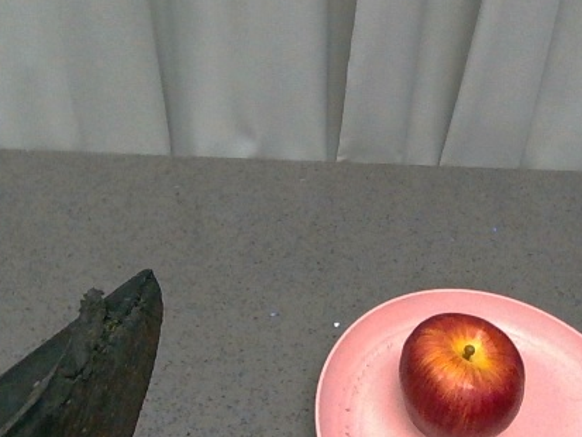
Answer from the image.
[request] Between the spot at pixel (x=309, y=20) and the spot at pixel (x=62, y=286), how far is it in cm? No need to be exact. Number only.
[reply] 35
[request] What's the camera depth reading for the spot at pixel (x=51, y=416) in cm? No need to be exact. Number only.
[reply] 7
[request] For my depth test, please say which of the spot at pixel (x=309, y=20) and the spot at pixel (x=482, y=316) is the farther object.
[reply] spot at pixel (x=309, y=20)
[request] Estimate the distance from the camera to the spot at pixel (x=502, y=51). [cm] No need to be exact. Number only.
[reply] 58
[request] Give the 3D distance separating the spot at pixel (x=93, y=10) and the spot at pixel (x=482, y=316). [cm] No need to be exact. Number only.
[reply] 48
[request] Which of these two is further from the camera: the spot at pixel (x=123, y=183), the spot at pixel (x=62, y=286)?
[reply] spot at pixel (x=123, y=183)
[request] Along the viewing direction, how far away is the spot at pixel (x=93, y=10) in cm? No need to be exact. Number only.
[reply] 59
